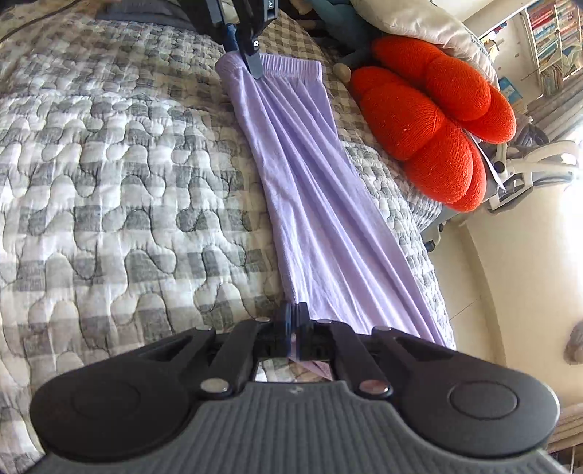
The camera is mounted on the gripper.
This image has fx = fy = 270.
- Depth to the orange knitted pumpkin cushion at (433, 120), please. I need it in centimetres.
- The depth is 35.3 cm.
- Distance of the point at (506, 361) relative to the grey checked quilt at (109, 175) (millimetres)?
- I'd say 2383 mm.
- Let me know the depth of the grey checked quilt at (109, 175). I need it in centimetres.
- It's roughly 13.1 cm from the lens.
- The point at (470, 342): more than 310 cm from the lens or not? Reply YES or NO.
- NO
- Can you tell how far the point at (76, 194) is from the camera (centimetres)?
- 11.5 cm or so.
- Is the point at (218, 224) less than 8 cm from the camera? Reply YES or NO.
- NO
